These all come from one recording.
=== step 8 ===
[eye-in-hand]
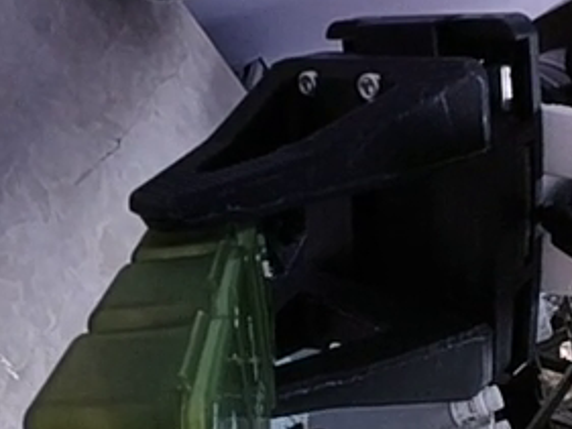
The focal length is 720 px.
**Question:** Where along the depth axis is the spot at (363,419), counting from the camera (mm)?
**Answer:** 581 millimetres

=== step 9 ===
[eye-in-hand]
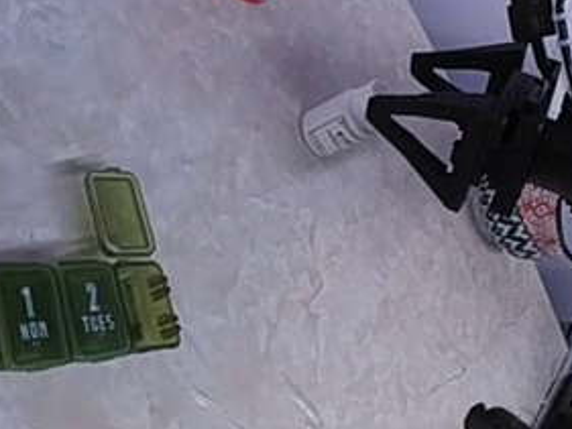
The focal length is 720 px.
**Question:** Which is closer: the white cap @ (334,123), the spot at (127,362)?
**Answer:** the spot at (127,362)

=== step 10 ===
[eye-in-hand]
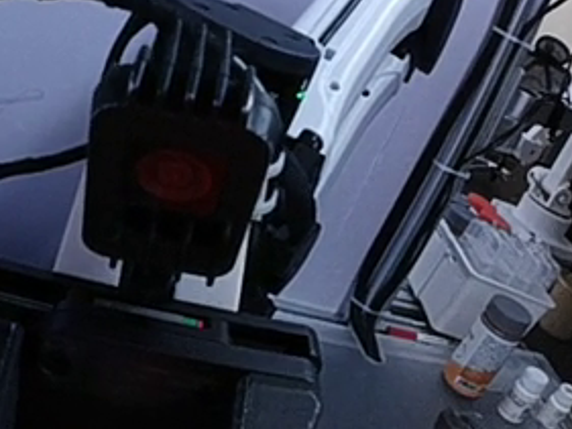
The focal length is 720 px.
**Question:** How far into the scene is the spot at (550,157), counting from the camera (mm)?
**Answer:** 1320 millimetres

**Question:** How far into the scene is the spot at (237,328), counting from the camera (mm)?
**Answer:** 191 millimetres

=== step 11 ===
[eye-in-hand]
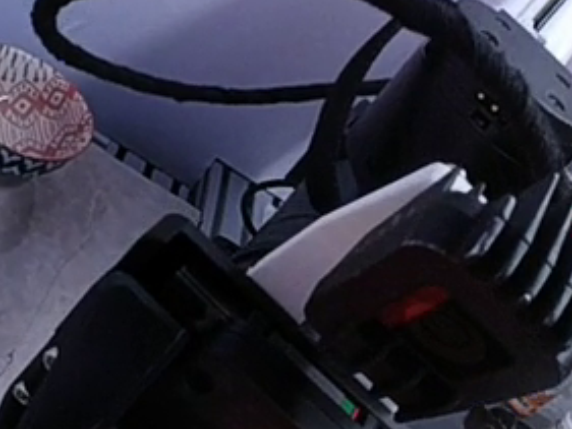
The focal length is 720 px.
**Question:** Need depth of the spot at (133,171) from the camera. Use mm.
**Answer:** 602 millimetres

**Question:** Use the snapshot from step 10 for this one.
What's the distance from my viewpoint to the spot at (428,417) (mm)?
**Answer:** 706 millimetres

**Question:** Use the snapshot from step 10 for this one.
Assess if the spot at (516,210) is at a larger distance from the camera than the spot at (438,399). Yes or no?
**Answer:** yes

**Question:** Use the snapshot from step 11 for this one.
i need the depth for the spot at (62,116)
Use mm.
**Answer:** 514 millimetres

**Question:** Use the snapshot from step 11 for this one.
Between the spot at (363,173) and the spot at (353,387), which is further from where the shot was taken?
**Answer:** the spot at (363,173)

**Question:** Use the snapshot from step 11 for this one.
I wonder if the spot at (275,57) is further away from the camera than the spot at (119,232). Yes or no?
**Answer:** yes

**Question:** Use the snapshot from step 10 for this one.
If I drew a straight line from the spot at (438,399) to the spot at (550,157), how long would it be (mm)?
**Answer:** 731 millimetres

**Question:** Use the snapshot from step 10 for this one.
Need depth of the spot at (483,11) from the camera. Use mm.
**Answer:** 671 millimetres

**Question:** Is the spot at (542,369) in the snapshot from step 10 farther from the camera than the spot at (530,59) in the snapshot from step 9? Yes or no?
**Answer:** yes

